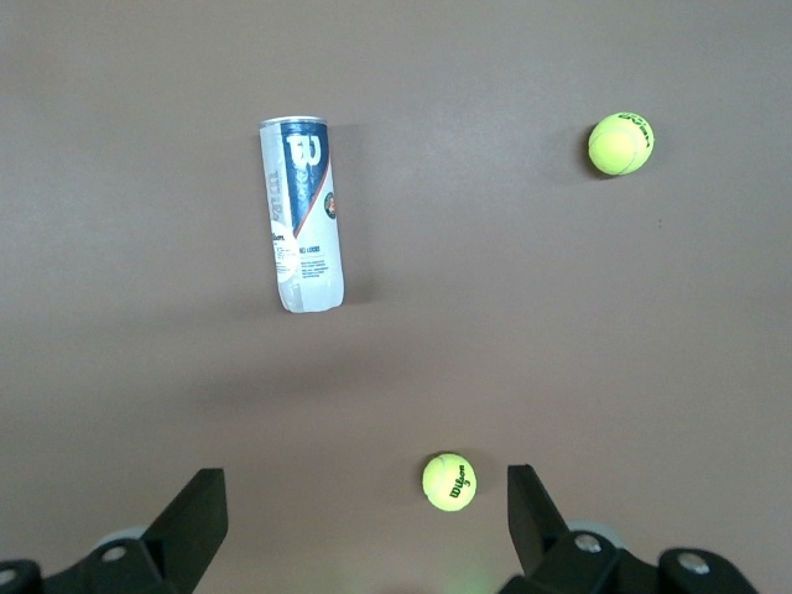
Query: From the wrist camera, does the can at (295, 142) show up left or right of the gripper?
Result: left
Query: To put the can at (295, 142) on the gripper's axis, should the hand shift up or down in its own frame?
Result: up
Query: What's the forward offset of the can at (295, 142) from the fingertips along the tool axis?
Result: roughly 34.9 cm
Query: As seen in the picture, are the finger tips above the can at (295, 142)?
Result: no
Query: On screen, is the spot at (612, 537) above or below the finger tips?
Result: below
